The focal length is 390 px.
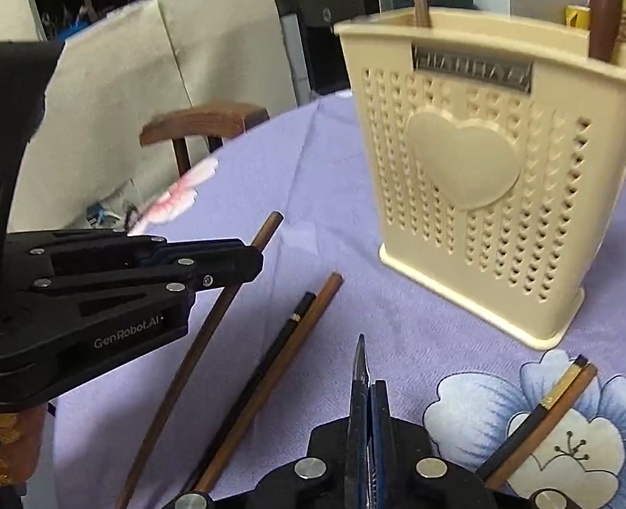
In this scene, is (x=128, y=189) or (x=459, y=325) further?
(x=128, y=189)

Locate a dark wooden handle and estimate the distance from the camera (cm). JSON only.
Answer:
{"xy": [603, 7], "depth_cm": 10.3}

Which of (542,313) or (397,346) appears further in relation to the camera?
(397,346)

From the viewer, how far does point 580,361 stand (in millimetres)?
163

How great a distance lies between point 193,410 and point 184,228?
0.619ft

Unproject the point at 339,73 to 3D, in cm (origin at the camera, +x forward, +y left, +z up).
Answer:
(95.8, -5.8, 48.9)

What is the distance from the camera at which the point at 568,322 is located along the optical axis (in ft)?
0.60

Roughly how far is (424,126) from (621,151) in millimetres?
85

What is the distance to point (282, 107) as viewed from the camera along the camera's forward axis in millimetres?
1077

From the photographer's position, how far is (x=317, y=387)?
0.20m

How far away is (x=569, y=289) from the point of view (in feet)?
0.49

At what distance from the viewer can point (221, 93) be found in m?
0.97

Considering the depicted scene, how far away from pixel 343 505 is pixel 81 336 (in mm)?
79

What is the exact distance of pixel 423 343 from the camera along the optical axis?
204 mm

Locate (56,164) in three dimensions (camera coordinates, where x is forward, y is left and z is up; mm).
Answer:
(822, 674, 245)

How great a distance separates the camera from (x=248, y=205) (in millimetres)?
349

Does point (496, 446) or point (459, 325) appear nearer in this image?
point (496, 446)

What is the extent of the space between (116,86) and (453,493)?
3.409ft
